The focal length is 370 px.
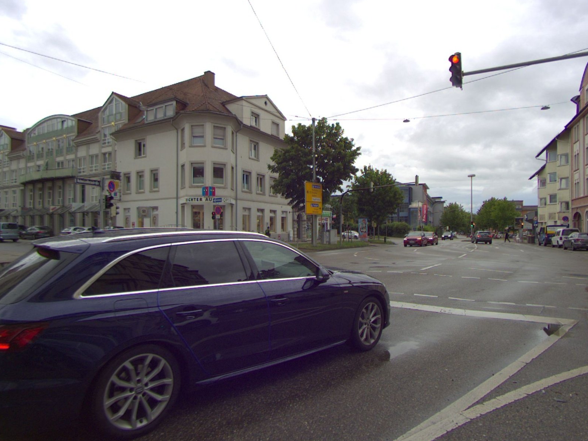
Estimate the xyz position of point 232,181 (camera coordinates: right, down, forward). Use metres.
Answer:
(-5.88, -3.59, 34.67)

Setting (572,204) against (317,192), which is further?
(572,204)

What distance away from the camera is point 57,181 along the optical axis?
1775 inches

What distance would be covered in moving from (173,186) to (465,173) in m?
46.7

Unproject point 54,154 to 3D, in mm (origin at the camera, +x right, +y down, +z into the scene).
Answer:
(-30865, -8119, 45506)

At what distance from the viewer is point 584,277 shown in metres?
11.2

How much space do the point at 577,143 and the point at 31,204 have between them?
68771mm

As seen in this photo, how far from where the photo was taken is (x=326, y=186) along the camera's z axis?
105 ft

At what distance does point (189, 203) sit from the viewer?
104ft

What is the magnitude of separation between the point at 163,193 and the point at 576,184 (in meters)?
46.2

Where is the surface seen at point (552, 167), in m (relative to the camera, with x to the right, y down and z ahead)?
(34.47, -6.78, 50.82)

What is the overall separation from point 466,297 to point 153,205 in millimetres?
32470

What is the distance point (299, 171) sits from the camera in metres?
30.4

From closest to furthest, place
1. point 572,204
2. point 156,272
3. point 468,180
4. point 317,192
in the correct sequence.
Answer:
point 156,272 → point 317,192 → point 572,204 → point 468,180

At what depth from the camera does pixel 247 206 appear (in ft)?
122

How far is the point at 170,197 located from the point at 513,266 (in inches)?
1108

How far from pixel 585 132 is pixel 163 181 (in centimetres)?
4474

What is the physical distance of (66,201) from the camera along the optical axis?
44.4m

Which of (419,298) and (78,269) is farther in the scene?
(419,298)

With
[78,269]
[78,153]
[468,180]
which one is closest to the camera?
[78,269]

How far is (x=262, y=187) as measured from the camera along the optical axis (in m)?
39.4

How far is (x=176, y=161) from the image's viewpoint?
33.3 m

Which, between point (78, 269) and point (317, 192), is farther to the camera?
point (317, 192)
